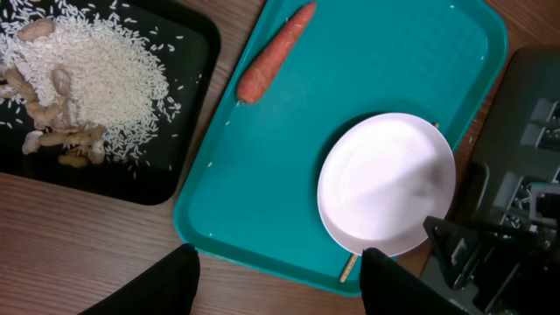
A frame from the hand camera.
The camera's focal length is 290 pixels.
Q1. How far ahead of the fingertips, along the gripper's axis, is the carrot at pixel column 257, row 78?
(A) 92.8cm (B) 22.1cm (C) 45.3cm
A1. B

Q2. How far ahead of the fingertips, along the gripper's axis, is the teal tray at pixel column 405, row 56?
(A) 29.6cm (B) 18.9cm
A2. A

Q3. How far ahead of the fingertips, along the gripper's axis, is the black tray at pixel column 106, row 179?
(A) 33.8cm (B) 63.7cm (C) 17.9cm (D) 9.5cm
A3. C

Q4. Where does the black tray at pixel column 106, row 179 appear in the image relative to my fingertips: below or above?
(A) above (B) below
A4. A

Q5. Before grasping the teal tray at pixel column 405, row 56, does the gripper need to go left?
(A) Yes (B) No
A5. B

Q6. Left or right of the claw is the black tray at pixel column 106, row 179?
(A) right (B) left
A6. B

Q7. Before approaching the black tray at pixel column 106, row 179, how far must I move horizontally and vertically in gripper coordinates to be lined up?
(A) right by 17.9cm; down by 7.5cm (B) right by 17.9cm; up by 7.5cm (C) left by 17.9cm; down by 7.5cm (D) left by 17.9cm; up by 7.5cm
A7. C

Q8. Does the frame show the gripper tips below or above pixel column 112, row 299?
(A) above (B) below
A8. A

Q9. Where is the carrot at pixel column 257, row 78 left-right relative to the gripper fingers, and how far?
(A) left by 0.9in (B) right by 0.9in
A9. A

